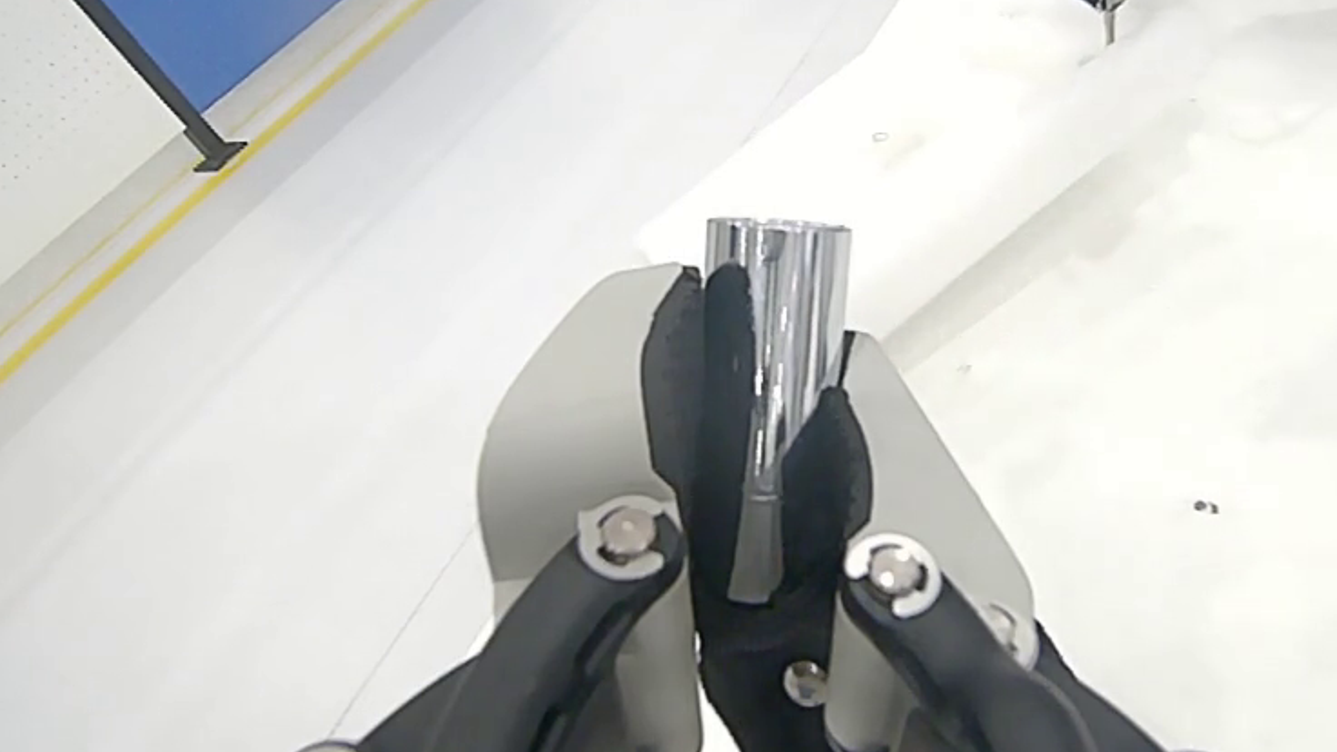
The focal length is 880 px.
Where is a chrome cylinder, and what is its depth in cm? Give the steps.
Location: (792, 266)
Edges: (760, 601), (779, 220)
Apparent size = √((779 − 760)² + (601 − 220)²) = 381 px
Physical size ≈ 5.2 cm
Depth = focal length × physical size ÷ apparent size = 880 × 5.2 ÷ 381 = 12.0 cm
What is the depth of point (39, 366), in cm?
219.3
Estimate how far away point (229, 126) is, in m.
2.739
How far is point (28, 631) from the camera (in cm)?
151.3
